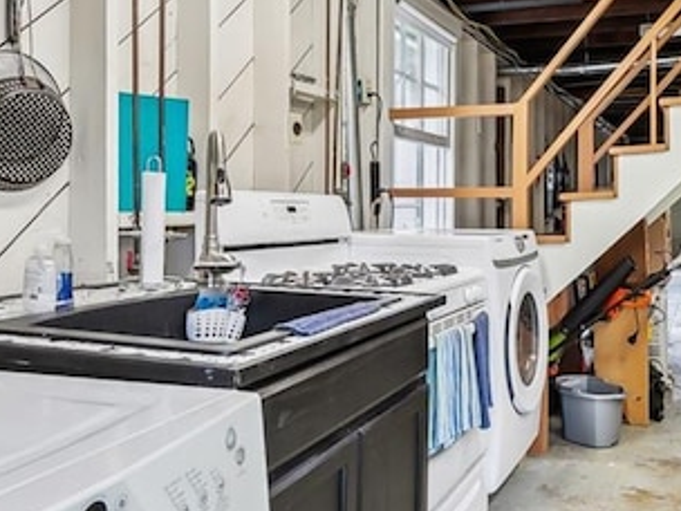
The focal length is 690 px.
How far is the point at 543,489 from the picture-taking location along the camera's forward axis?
120 inches

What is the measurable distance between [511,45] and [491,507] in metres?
4.69

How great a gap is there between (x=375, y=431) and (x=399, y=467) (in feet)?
0.65

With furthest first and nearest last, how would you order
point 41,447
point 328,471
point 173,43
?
point 173,43, point 328,471, point 41,447

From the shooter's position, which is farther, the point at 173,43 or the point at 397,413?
the point at 173,43

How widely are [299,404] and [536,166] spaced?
261 centimetres

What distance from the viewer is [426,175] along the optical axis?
5054mm

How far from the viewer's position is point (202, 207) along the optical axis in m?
2.66

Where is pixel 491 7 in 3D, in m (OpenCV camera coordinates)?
(1.15, -1.88, 5.04)

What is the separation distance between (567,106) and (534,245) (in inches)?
233

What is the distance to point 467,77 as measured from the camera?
536 centimetres

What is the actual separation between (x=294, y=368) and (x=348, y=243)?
193 centimetres

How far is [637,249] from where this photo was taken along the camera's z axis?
408 cm

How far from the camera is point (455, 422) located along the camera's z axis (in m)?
2.22

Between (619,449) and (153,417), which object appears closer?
(153,417)

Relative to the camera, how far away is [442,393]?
2.11 meters

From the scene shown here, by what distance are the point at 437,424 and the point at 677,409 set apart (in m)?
2.76

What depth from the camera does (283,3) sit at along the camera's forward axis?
3.20 meters

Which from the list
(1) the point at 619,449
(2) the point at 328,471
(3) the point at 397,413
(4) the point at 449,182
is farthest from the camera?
(4) the point at 449,182

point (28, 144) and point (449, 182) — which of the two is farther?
point (449, 182)

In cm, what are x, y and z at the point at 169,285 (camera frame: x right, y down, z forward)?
(-48, 8, 218)

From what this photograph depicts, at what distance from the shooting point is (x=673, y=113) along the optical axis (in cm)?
348

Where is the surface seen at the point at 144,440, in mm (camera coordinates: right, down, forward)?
(-223, 217, 901)
